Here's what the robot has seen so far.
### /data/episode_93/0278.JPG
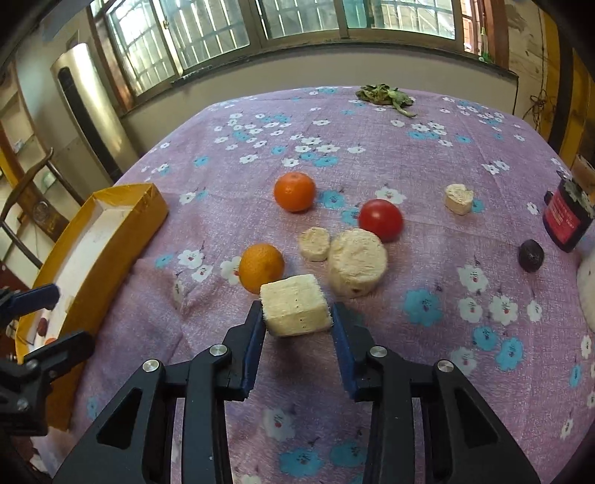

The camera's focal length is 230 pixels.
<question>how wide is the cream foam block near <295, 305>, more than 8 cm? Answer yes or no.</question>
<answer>no</answer>
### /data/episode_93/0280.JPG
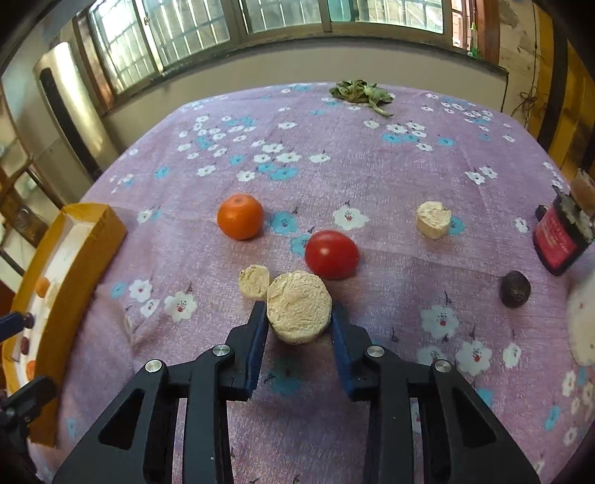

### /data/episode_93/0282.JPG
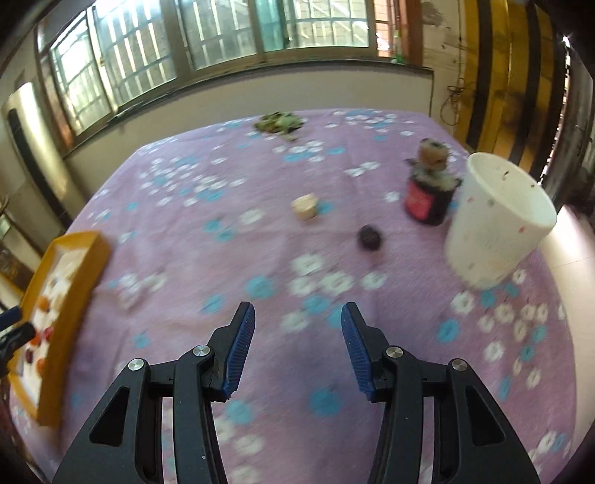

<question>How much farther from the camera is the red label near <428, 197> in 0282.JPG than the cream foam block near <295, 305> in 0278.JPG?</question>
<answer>9.9 cm</answer>
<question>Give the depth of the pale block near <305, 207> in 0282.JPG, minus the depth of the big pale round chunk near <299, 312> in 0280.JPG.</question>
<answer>14.8 cm</answer>
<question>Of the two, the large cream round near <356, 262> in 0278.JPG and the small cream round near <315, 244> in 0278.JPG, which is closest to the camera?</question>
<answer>the large cream round</answer>
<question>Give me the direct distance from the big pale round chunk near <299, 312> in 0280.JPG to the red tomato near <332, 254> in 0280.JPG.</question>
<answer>around 3.8 cm</answer>
